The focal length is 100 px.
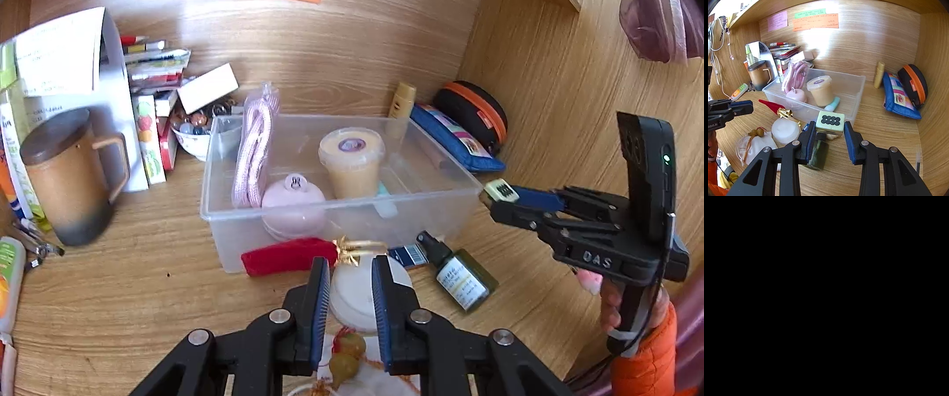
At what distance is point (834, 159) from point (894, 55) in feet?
1.283

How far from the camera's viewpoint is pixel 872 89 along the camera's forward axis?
34.7 cm

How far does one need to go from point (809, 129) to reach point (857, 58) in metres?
0.346

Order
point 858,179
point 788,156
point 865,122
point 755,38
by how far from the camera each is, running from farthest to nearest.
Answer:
point 755,38, point 865,122, point 858,179, point 788,156

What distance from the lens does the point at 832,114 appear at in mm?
123

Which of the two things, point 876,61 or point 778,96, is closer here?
point 778,96

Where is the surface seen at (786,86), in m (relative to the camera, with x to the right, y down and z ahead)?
(-0.127, -0.035, 0.280)

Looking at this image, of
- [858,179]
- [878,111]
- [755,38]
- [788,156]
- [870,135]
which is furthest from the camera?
[755,38]

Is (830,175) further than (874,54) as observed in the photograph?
No

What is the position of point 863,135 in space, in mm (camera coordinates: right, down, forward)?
(83, 86, 208)

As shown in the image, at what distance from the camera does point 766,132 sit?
8.09 inches

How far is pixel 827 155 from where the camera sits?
17.5 cm

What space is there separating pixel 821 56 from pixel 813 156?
1.243ft

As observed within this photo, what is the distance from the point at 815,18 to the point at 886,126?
45.1 cm

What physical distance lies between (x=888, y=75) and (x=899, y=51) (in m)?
0.108

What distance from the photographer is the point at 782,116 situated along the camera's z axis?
203 millimetres

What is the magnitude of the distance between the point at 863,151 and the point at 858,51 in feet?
1.185

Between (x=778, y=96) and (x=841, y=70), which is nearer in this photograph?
(x=778, y=96)

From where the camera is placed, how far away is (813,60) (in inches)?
16.64

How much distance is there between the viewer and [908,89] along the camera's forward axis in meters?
0.206

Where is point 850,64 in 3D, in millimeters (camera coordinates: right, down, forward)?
(88, -138, 383)

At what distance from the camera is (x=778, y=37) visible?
1.286 ft

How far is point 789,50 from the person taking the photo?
13.51 inches
